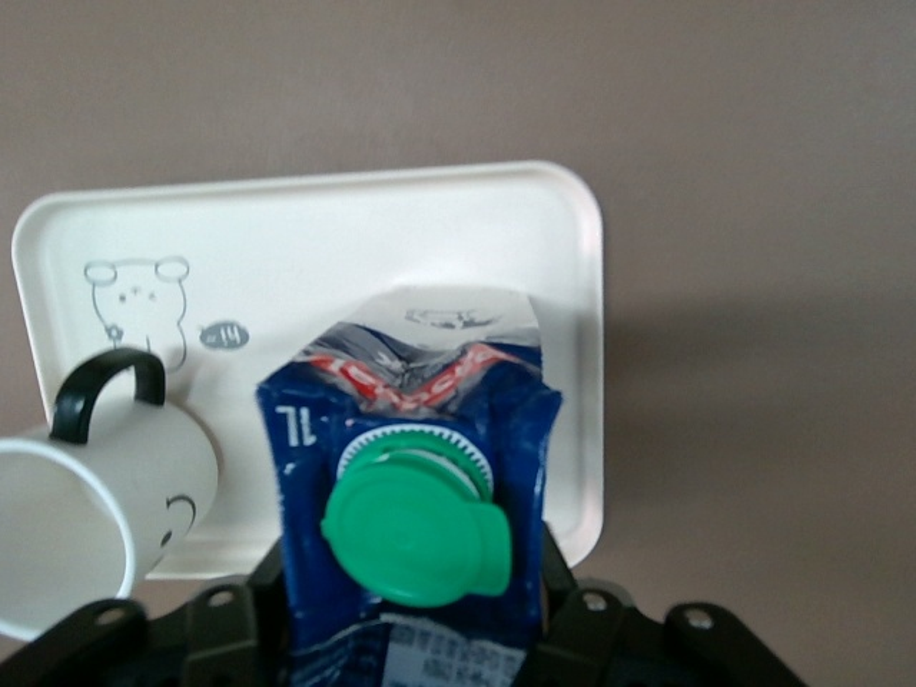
[request] With the gripper fingers opening to 5 cm, is the green cap at pixel (411, 525) narrow enough to fit between them? Yes or no?
[reply] Yes
[request] In the image, to move the black loop handle to the green cap at pixel (411, 525), is the direction down or up?
[reply] down
[request] Horizontally in the photo, is the path from the cup to the green cap at pixel (411, 525) to the right or to the left?
[reply] right
[request] To put the green cap at pixel (411, 525) where the black loop handle is, should it go right or left in the photo?
[reply] left
[request] With respect to the camera, is the green cap at pixel (411, 525) moved farther or closer when it's brought to the cup?
[reply] farther
